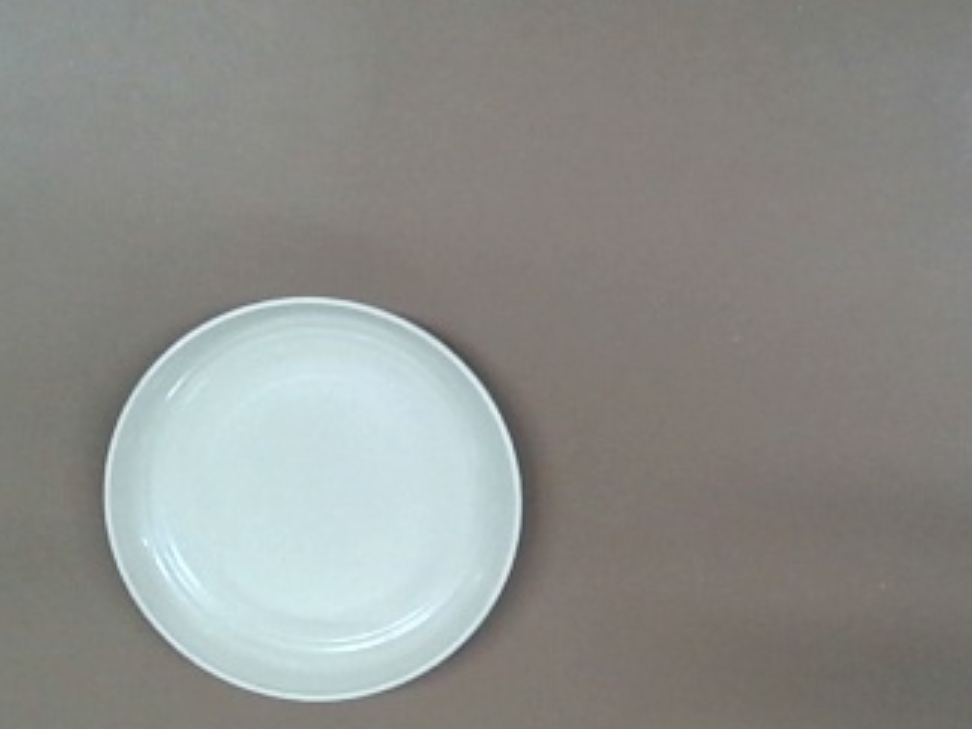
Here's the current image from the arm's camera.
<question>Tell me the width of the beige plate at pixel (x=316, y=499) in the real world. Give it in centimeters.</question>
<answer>About 20.1 centimeters</answer>
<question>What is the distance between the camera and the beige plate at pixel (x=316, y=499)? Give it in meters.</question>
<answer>About 0.573 meters</answer>
